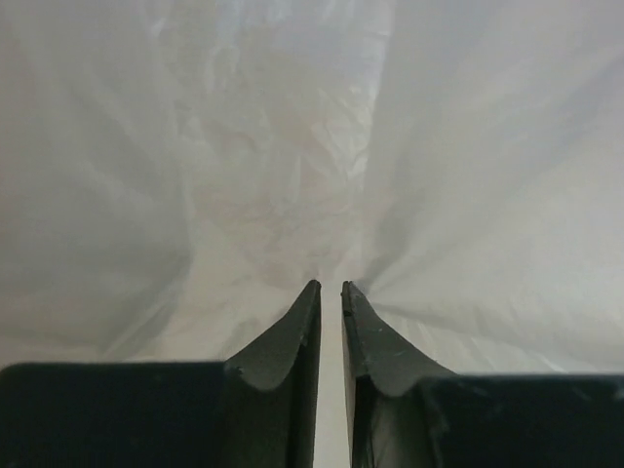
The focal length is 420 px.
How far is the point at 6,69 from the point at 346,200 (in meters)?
0.188

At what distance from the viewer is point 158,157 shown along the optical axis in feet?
0.747

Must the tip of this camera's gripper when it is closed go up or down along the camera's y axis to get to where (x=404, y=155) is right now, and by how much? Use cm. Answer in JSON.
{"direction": "up", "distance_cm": 6.3}

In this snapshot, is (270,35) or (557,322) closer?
(270,35)

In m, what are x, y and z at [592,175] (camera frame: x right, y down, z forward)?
(0.164, -0.035, 0.237)

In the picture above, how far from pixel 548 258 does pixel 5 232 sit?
0.991ft

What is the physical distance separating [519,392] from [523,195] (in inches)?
9.06

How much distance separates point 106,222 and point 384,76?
0.169m

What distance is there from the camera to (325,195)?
23.3 cm

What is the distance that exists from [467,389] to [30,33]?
26.7cm

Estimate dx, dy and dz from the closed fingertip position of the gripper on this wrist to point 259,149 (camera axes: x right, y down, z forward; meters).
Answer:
(-0.035, -0.065, 0.080)

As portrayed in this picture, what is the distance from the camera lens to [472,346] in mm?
244

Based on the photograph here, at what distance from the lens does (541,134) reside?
0.769 feet

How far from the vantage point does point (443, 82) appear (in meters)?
0.230

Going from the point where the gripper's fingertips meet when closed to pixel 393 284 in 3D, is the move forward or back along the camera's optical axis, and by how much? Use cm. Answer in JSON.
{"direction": "forward", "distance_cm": 9.0}

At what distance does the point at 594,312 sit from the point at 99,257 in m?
0.287

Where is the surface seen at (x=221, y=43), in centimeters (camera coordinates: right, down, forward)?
(-4.7, -10.1, 22.4)

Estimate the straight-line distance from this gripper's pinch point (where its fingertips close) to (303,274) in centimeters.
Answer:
8.8

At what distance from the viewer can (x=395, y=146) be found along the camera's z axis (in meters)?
0.232

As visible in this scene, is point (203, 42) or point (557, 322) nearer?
point (203, 42)

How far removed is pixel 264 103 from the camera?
0.746ft

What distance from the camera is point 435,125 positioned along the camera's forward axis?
23.2 centimetres

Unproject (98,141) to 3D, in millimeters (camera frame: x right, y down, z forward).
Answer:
(-112, -49, 226)

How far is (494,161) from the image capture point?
0.235m
